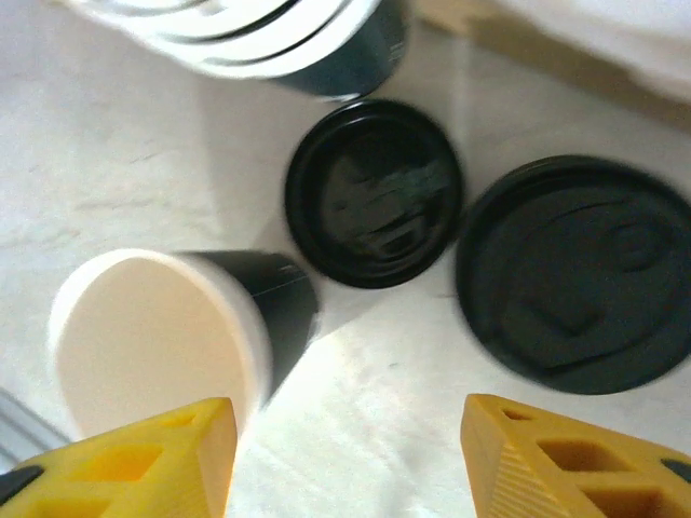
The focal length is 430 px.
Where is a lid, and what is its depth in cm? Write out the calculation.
Pixel: (375, 193)
Endpoints: (307, 261), (439, 129)
Apparent span = sqrt((439 - 307)^2 + (261 - 129)^2) = 187 px
Actual span ≈ 8.9 cm
Depth = focal length * actual span / apparent span = 430 * 8.9 / 187 = 20.5 cm
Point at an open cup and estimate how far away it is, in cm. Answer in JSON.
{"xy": [152, 336], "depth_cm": 14.8}
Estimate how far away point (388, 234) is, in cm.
22.1
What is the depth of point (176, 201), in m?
0.26
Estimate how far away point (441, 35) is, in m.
0.20
